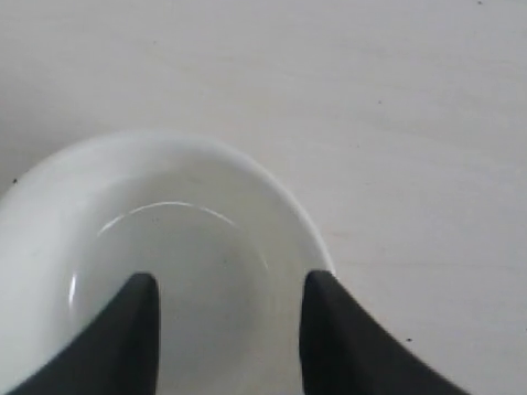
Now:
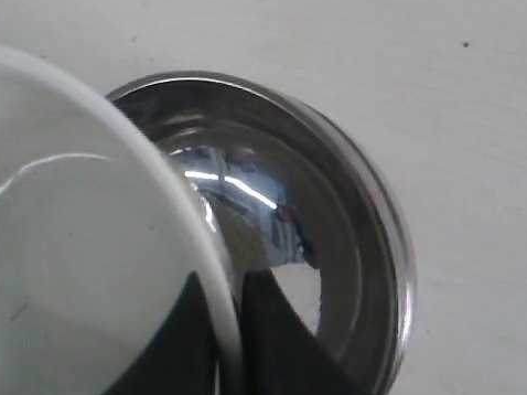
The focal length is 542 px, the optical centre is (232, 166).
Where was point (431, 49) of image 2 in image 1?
out of view
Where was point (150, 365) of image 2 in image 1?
on the gripper
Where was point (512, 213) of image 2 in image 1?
[53, 333]
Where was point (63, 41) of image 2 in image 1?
out of view
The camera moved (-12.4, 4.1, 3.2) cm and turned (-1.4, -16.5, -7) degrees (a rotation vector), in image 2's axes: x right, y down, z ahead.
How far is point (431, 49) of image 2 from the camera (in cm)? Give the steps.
Same point in image 1: out of view, so can't triangulate
Depth ≈ 23.3 cm
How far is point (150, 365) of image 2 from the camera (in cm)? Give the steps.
Same point in image 1: it moves with the camera, so can't triangulate
Depth ≈ 7.9 cm
